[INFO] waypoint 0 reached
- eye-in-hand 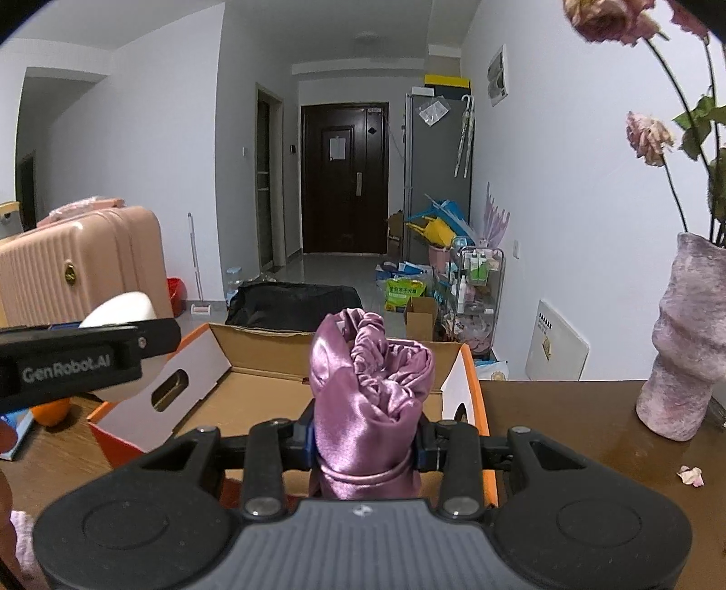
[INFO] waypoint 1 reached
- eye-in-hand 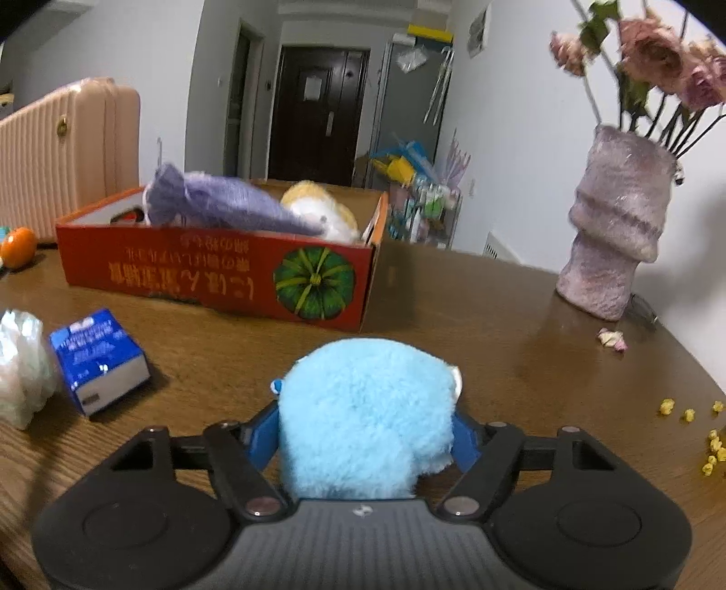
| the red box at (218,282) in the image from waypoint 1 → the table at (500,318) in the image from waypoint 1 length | 254 mm |
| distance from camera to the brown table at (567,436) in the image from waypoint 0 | 309 mm |
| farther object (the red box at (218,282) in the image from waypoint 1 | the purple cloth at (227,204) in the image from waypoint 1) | the red box |
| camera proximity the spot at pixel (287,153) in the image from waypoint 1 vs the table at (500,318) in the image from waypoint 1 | the table at (500,318) in the image from waypoint 1 |
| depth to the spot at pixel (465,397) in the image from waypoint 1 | 211 mm |
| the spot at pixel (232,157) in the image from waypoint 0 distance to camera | 2429 mm |
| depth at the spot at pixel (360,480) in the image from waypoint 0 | 92 mm |
